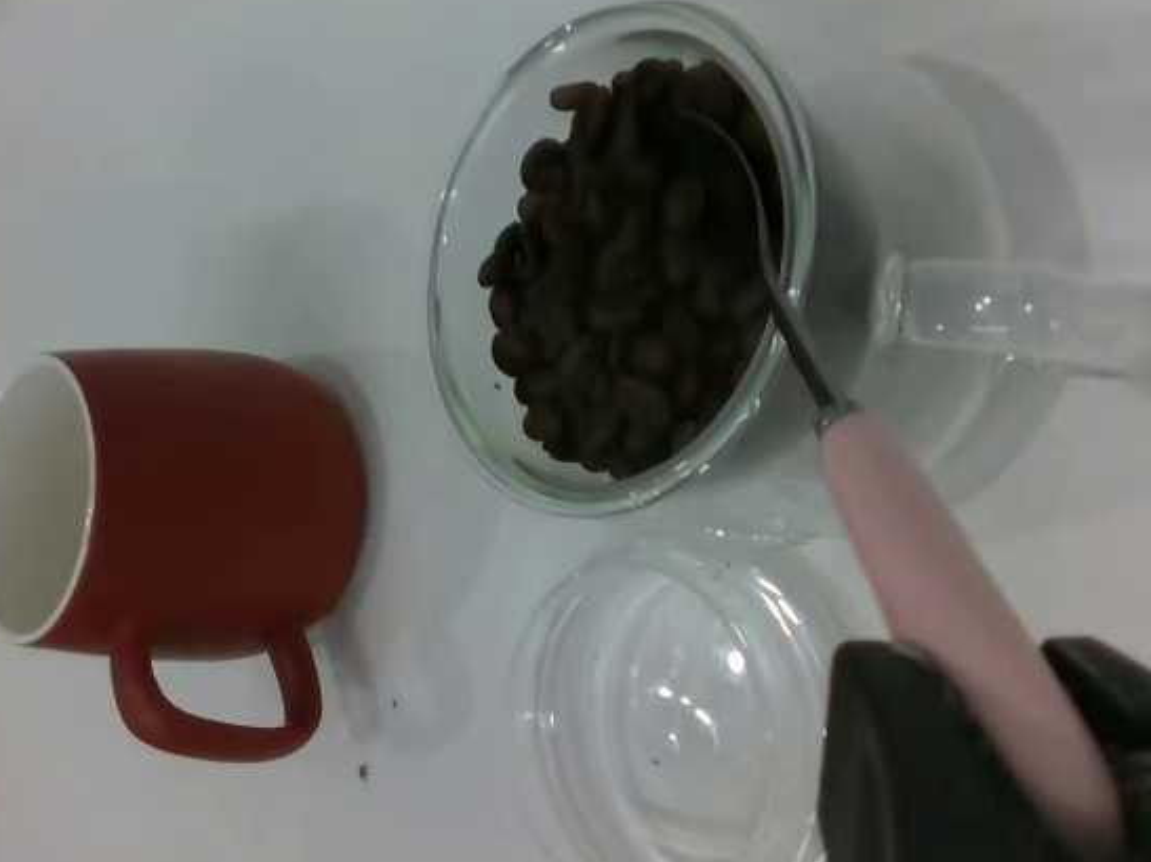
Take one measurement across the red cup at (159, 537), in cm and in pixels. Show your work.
Physical size ≈ 10.2 cm
Opposite edges: (120, 708), (203, 351)
Size in the image = √((203 - 120)² + (708 - 351)²) = 367 px
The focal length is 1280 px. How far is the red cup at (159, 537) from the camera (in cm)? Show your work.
Depth = focal length · physical size / size in the image = 1280 · 10.2 / 367 = 35.6 cm
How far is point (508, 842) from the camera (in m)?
0.332
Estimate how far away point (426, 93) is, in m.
0.387
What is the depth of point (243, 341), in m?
0.447
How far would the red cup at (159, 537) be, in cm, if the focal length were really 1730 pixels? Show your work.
Depth = focal length · physical size / size in the image = 1730 · 10.2 / 367 = 48.1 cm
